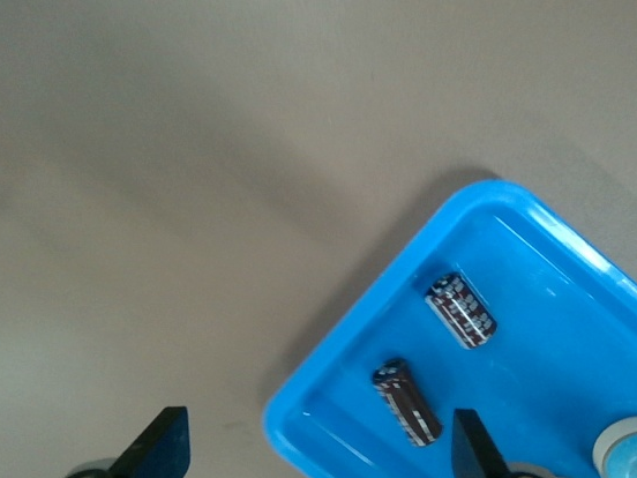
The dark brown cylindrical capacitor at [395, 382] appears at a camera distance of 32 centimetres.
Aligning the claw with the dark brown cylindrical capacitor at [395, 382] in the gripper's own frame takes 4 centimetres right and 4 centimetres down.
